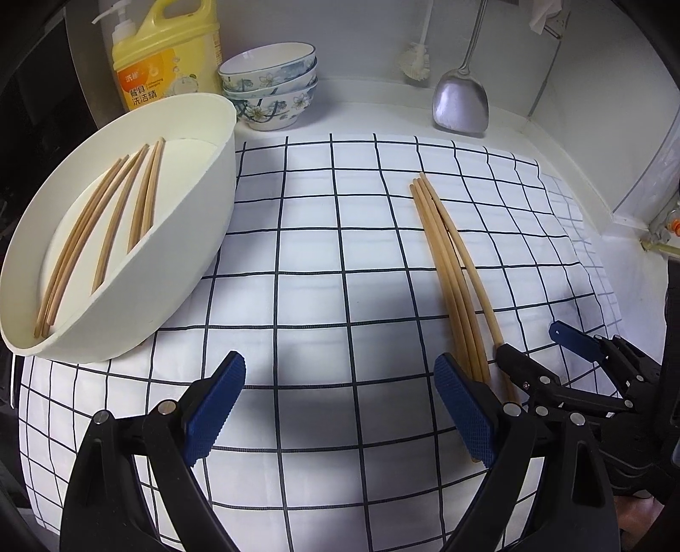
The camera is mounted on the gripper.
Question: Is the surface at (158, 346) nearer the camera than the surface at (457, 373), or is it the reverse? Reply in plain English.
Answer: The surface at (457, 373) is closest.

Question: How far back from the lens is the surface at (466, 181)? Reply in plain English.
Answer: 24.6 cm from the camera.

Question: How far is the surface at (285, 342) away from the surface at (457, 373)? Reply in plain English.
Answer: 10.4 cm

Question: farther from camera: the surface at (541, 298) or the surface at (486, 379)? Reply in plain English.
Answer: The surface at (541, 298), I'd say.

Question: How much distance separates the camera from the surface at (340, 337)? Reply in plain English.
Answer: Around 16.2 cm.

